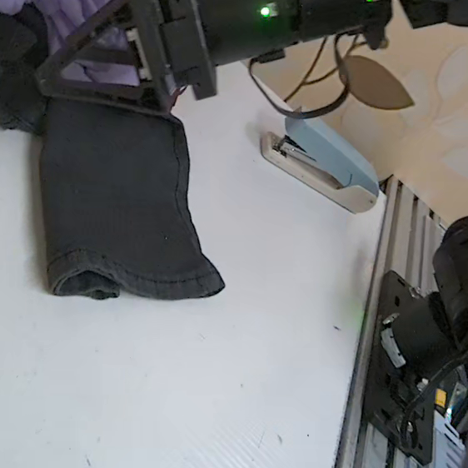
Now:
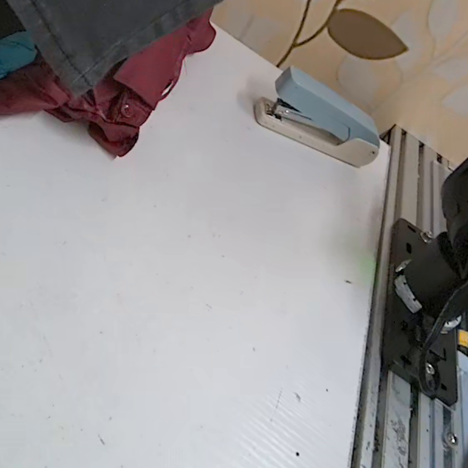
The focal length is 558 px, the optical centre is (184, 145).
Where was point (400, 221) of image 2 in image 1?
[390, 273]
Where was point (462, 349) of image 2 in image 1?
[438, 408]
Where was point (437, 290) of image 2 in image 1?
[426, 350]
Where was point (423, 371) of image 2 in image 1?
[403, 429]
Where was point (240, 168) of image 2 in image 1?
[242, 200]
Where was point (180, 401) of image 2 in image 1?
[167, 430]
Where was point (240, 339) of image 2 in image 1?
[229, 373]
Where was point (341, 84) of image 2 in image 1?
[344, 127]
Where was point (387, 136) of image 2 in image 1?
[384, 186]
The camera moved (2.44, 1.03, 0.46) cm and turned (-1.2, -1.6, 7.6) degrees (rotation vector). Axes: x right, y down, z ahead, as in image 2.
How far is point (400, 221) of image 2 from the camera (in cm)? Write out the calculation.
Same point in image 1: (390, 273)
Lens distortion: small, but non-square pixels can throw off triangulation
Depth by eye: about 60.9 cm
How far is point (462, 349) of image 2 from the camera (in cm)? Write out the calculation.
Same point in image 1: (438, 408)
Lens distortion: small, but non-square pixels can throw off triangulation
Depth by eye: about 51.9 cm
